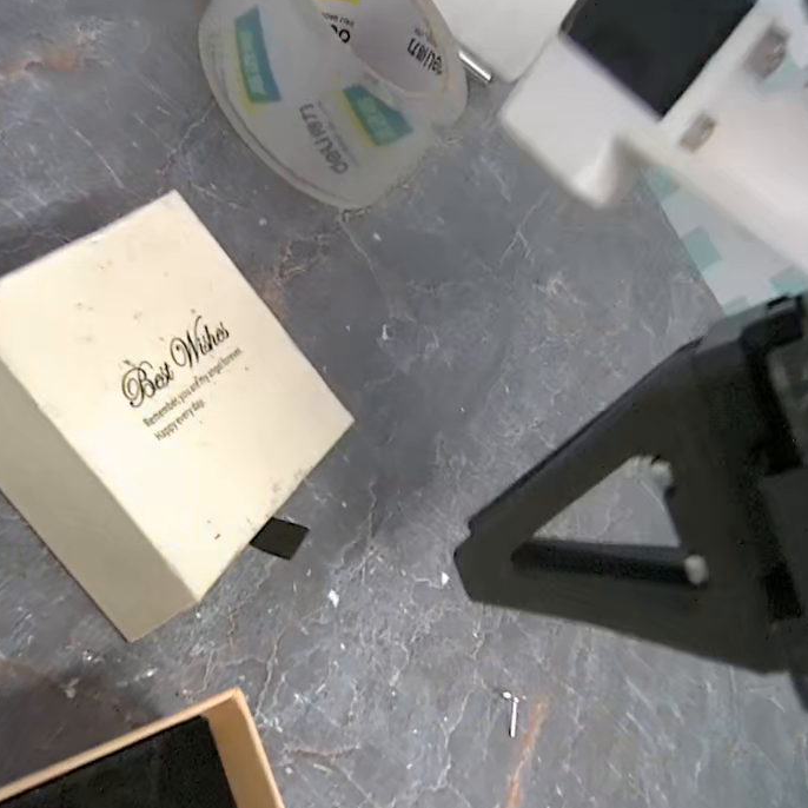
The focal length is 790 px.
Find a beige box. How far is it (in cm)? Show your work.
Pixel: (117, 375)
Opposite edges: (26, 266), (251, 535)
Apparent size = √((251 − 26)² + (535 − 266)²) = 351 px
Physical size ≈ 7.7 cm
Depth = focal length × physical size / apparent size = 790 × 7.7 / 351 = 17.3 cm
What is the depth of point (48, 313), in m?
0.177
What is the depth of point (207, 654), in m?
0.211
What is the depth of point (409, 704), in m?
0.247
